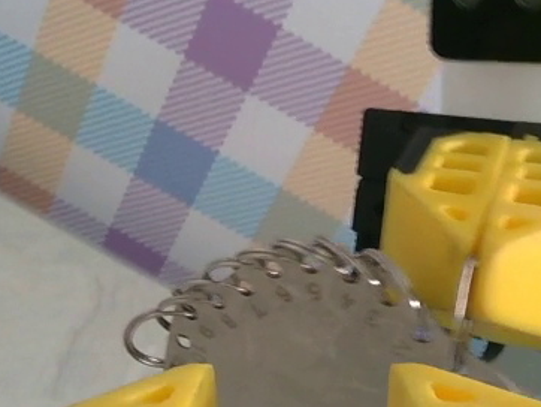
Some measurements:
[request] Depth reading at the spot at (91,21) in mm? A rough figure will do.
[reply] ~701 mm.
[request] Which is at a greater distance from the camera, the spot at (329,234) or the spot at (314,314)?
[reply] The spot at (329,234).
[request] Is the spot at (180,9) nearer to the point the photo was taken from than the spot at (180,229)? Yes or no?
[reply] Yes.
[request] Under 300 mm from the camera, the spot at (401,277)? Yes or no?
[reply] Yes.
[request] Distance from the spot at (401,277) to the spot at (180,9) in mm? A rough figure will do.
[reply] ~617 mm.
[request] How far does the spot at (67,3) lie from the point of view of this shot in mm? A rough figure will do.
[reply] ~698 mm.
